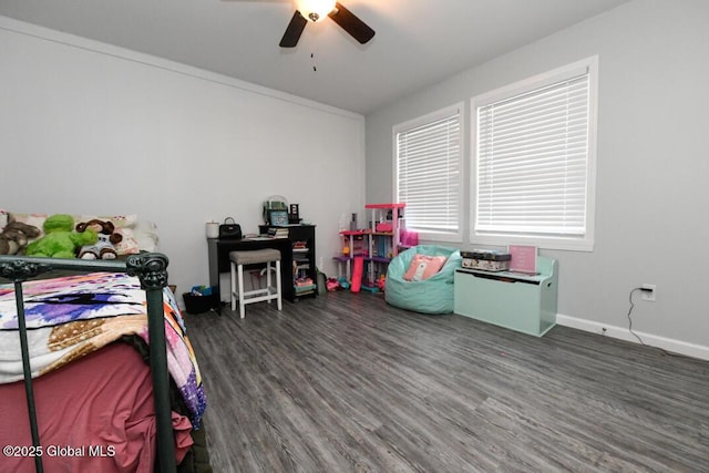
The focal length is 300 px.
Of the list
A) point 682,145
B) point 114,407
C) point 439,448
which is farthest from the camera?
point 682,145

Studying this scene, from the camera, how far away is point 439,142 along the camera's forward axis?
138 inches

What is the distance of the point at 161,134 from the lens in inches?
114

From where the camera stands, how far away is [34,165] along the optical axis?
2402 millimetres

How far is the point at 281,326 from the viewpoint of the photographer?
8.78 feet

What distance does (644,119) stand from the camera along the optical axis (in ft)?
7.06

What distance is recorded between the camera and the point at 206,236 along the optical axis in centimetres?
319

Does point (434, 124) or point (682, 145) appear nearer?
point (682, 145)

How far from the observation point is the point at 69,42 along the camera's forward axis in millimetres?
2475

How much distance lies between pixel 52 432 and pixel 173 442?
280mm

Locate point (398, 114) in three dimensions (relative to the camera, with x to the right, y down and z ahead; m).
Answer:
(0.58, -1.61, 3.95)

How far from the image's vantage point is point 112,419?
0.75m

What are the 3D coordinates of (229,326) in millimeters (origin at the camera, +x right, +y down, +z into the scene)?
(-1118, 805, 2676)

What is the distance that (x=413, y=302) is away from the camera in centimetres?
298

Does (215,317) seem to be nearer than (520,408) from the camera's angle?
No

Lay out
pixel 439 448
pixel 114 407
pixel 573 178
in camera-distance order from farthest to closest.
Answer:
pixel 573 178 → pixel 439 448 → pixel 114 407

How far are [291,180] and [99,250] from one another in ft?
6.97

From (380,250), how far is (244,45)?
8.64 feet

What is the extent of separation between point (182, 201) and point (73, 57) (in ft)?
4.60

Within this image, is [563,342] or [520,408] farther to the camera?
[563,342]

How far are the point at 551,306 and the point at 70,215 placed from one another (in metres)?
4.00

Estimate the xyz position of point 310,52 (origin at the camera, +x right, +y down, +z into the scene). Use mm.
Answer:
(-403, -1693, 2746)

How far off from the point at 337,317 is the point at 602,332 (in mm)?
2210
